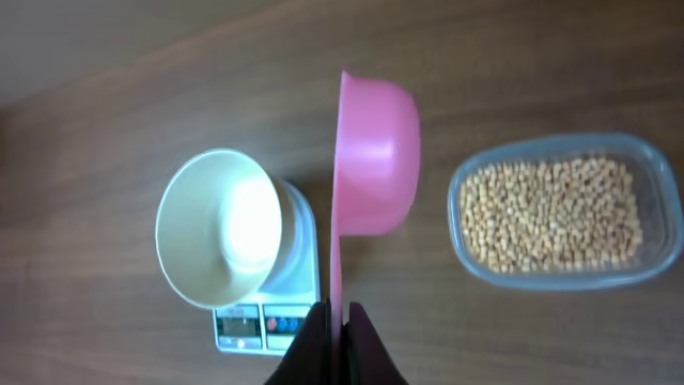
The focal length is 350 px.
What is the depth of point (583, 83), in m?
0.345
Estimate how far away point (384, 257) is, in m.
0.397
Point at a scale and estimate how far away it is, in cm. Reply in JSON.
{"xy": [258, 325], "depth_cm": 42.6}
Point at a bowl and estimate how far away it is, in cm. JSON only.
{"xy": [625, 149], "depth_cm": 26.9}
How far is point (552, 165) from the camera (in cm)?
31.3
